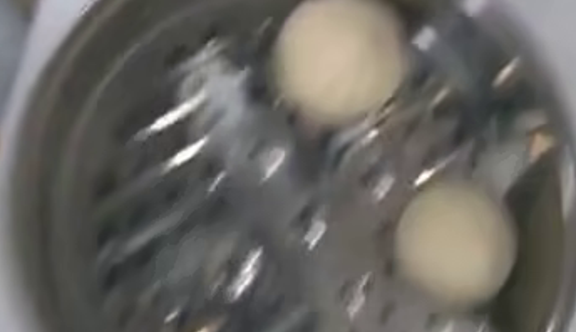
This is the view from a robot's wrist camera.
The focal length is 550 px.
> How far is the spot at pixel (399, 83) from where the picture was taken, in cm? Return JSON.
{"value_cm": 34.0}
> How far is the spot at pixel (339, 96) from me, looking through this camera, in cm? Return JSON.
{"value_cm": 32.5}
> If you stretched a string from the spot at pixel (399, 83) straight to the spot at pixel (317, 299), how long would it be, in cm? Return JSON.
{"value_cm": 14.1}
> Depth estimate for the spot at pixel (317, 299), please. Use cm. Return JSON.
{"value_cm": 33.4}
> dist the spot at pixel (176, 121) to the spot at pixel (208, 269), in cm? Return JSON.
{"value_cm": 9.0}
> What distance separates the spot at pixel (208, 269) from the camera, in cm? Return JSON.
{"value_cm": 33.2}
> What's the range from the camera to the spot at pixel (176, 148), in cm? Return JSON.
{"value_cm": 33.8}
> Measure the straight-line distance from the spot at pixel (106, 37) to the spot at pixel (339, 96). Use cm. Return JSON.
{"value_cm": 13.1}
